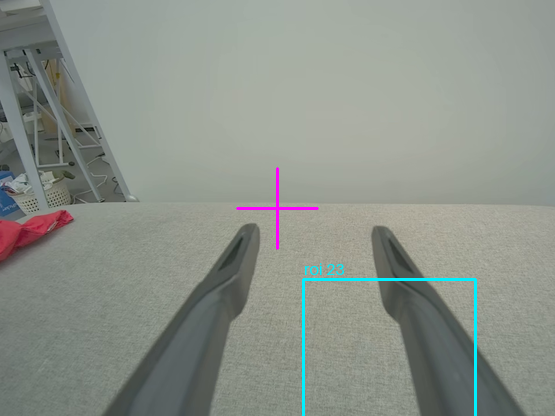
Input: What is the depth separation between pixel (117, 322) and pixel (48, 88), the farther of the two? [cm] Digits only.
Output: 99.2
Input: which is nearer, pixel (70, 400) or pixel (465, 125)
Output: pixel (70, 400)
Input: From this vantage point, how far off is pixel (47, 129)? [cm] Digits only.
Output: 230.0
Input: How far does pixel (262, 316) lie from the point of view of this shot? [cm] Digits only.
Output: 27.5
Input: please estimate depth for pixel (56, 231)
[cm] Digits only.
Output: 49.2
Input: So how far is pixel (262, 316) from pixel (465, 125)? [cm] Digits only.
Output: 52.3
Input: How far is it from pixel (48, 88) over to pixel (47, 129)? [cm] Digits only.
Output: 127.7
